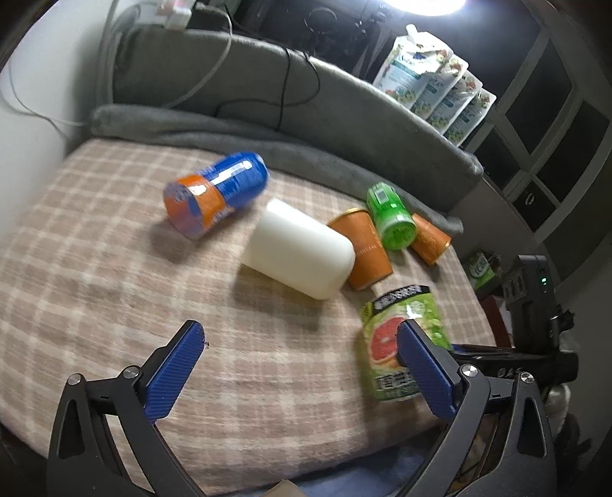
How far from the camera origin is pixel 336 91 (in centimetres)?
31.4

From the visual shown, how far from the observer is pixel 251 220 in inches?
11.14

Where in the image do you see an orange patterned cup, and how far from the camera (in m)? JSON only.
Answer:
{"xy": [363, 249], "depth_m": 0.253}

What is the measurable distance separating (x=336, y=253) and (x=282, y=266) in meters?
0.049

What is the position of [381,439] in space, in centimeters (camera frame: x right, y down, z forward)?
(7.8, 18.3, 16.9)

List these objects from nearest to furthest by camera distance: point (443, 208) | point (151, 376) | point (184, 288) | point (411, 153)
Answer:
1. point (151, 376)
2. point (184, 288)
3. point (411, 153)
4. point (443, 208)

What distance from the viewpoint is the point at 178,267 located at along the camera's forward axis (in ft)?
0.665

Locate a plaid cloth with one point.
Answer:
(95, 267)

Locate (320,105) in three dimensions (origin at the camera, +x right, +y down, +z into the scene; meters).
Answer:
(0.031, -0.246, 0.332)

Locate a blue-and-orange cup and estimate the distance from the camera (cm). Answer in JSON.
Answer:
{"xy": [214, 195], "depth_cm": 20.7}

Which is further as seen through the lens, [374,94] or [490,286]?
[490,286]

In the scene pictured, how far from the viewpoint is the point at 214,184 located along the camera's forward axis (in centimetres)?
20.9

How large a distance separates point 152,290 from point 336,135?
0.369m

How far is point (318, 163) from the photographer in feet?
1.246

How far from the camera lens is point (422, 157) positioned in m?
0.409

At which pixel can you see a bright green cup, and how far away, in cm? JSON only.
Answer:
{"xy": [389, 213], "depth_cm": 34.5}

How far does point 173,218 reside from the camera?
0.727 ft

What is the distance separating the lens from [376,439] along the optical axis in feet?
0.550

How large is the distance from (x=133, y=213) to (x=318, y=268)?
8.30 inches

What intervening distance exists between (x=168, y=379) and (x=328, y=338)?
0.176 metres

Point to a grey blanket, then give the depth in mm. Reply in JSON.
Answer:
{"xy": [306, 114], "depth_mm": 344}

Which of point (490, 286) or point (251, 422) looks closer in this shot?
point (251, 422)

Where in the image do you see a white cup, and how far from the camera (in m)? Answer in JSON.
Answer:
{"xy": [298, 249], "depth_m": 0.200}
